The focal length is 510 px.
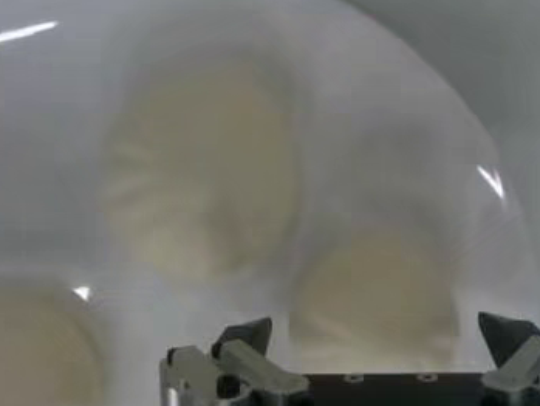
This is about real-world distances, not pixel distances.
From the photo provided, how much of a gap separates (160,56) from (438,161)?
0.412 ft

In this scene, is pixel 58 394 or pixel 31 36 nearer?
pixel 31 36

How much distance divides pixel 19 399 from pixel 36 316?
0.114 feet

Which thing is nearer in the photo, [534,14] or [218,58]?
[218,58]

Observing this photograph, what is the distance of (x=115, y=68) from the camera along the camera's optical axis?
0.208m

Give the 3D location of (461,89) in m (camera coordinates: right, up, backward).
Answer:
(0.094, 0.056, -0.239)

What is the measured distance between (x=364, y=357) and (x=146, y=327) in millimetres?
102

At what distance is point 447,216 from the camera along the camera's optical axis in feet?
0.755

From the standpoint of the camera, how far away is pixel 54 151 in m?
0.213

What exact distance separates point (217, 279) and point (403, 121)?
0.352 ft

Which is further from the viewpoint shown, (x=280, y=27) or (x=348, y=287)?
(x=348, y=287)

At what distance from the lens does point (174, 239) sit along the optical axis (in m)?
0.225

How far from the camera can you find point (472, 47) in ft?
0.781

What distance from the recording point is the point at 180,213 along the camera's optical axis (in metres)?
0.224

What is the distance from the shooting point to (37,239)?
0.219 metres

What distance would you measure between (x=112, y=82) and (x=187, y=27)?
0.119ft

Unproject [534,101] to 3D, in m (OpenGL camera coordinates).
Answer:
(0.135, 0.052, -0.244)

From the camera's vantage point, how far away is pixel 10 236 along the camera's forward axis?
0.712ft

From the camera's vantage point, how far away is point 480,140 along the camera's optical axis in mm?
220

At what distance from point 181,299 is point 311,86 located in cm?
10.8

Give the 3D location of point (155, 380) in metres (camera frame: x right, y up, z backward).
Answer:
(-0.049, -0.077, -0.231)
